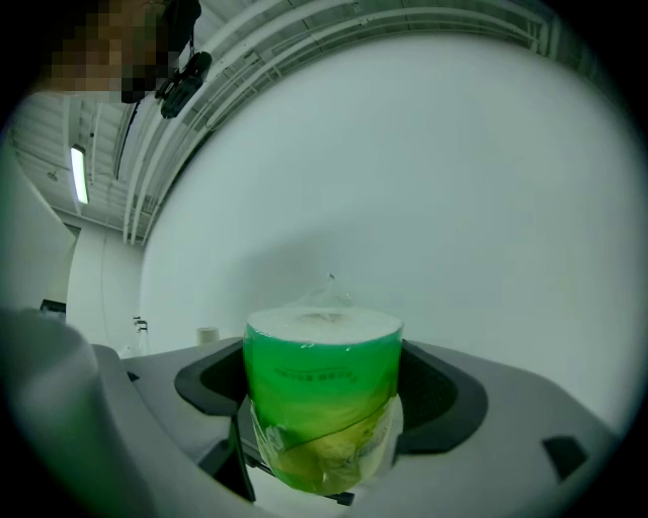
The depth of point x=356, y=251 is 17 centimetres.
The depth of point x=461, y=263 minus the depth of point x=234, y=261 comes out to -16 centimetres.
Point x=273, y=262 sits 23 centimetres from the camera.
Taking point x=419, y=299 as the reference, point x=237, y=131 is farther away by 38 centimetres.
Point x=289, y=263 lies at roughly 21 centimetres from the camera.
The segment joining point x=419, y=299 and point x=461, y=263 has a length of 6 centimetres.
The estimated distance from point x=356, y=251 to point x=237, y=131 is 79 centimetres.
